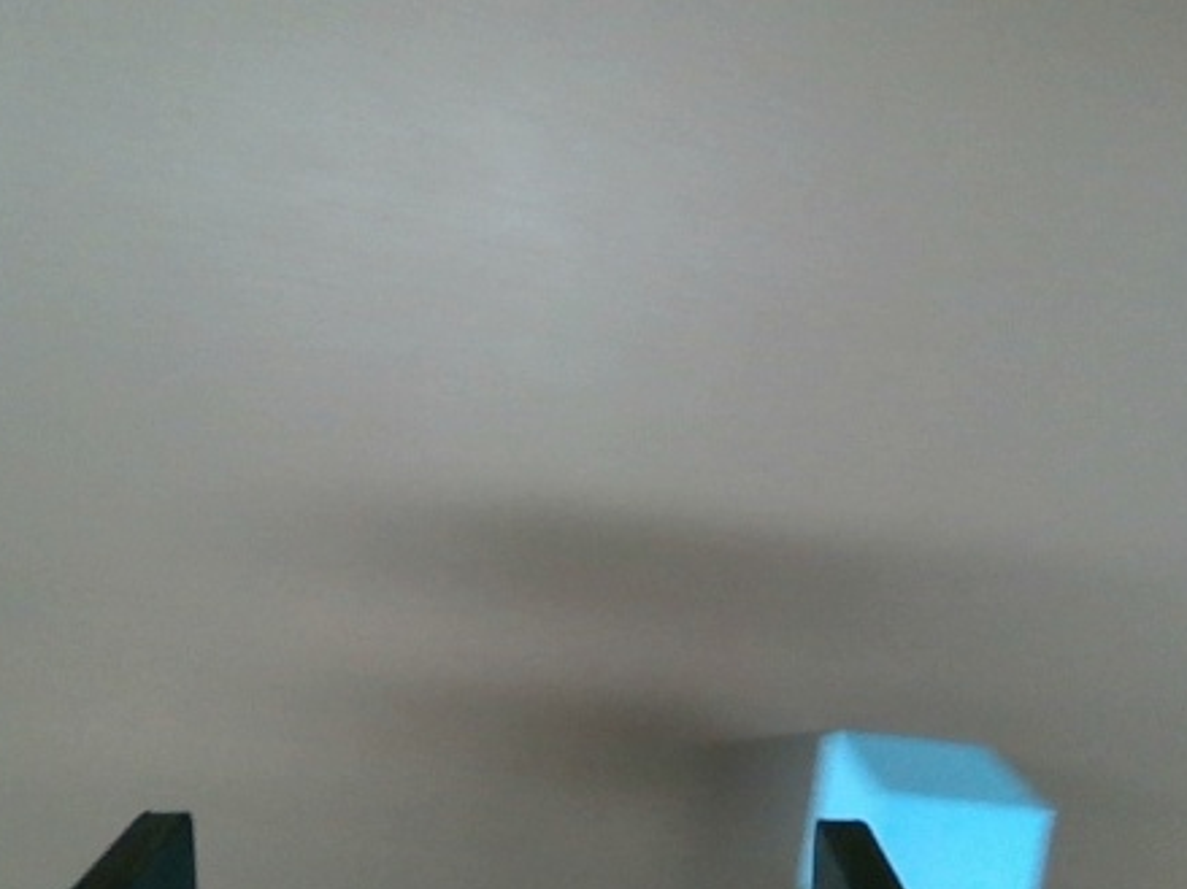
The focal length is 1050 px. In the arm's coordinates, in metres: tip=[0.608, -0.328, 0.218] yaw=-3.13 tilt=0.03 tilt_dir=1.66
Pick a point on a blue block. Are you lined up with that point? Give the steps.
Blue block: pixel (931, 839)
Where the gripper would land: (544, 537)
Error right in the image ~ 0.119 m
Error up in the image ~ -0.080 m
Image right, in the arm's axes = (cos(yaw), sin(yaw)) = (cos(-3.13), sin(-3.13)) = (-1.000, -0.012)
Image up, in the arm's axes = (-sin(yaw), cos(yaw)) = (0.012, -1.000)
Move = error right * image right + error up * image up = 0.119 * (-1.000, -0.012) + (-0.080) * (0.012, -1.000) = (-0.120, 0.079) m
New position = tip + move = (0.608, -0.328) + (-0.120, 0.079) = (0.488, -0.249) m
Distance to move = sqrt((-0.120)**2 + 0.079**2) = 0.144 m
Lined up (within 0.02 m)? 0.144 >= 0.02, so no
